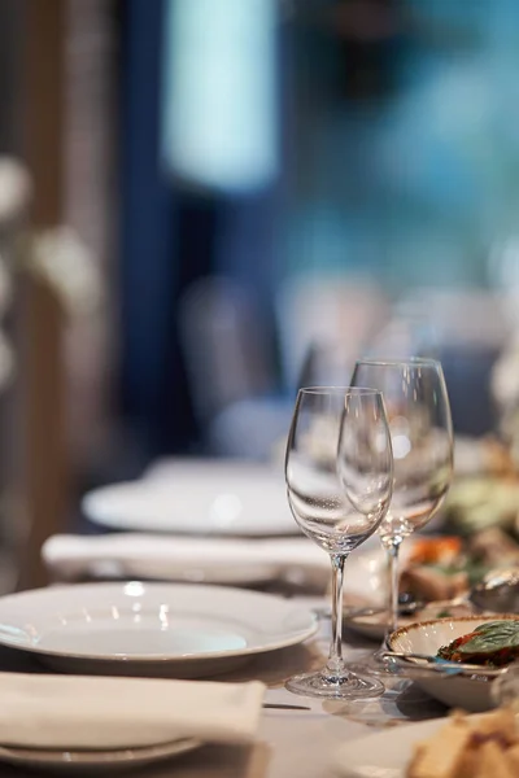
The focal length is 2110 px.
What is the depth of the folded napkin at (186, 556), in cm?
194.2
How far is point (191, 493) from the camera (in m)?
2.377
